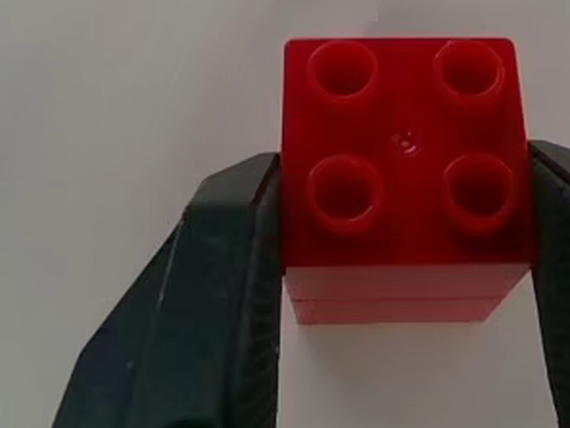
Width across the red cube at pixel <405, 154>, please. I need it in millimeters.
Close to 29 millimeters.
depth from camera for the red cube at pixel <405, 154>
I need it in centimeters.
It's about 9.0 centimeters away.
